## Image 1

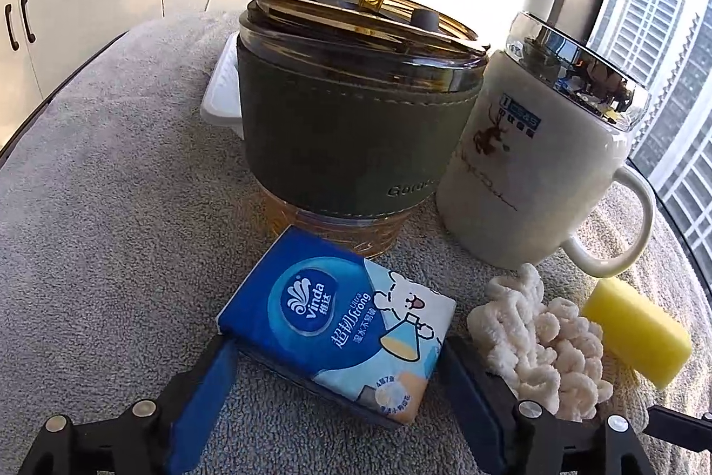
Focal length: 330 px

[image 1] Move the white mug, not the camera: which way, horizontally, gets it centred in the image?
Left.
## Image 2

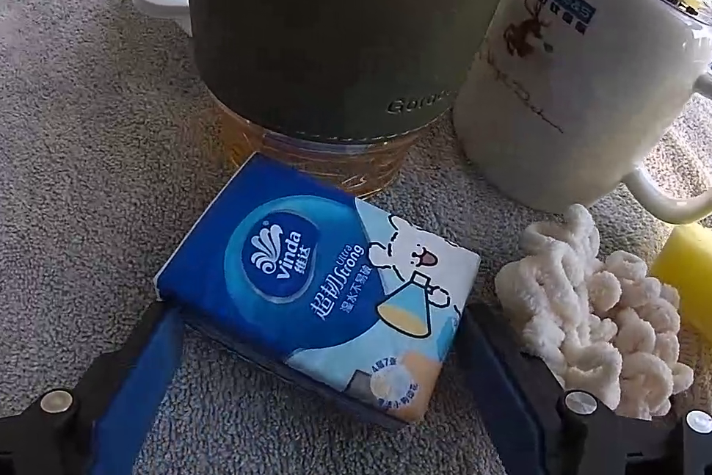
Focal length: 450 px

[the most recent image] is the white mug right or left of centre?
Right.
